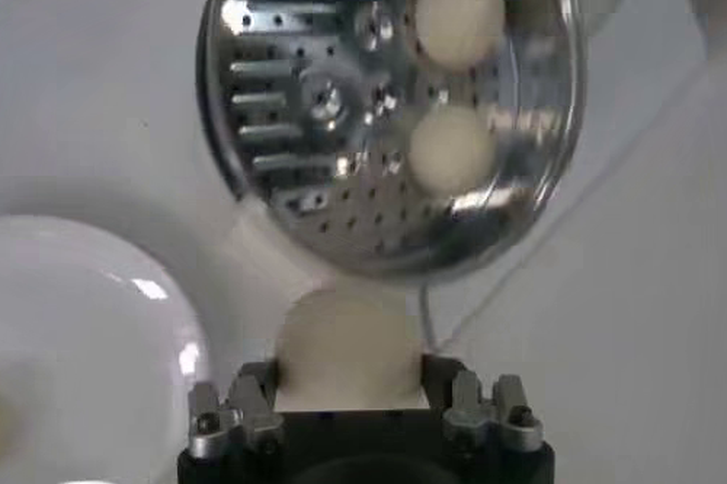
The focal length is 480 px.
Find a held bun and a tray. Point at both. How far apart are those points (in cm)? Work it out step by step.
Held bun: at (352, 343), depth ≈ 22.9 cm
Tray: at (306, 130), depth ≈ 38.0 cm
Offset in the image plane ≈ 14.7 cm
Depth offset = 38.0 − 22.9 = 15.1 cm
Straight-line distance = √(offset in the image plane² + depth offset²) = √(14.7² + 15.1²) = 21.1 cm
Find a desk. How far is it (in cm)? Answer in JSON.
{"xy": [45, 122], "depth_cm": 44.9}
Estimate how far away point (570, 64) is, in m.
0.378
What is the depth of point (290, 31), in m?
0.365
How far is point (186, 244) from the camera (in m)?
0.507
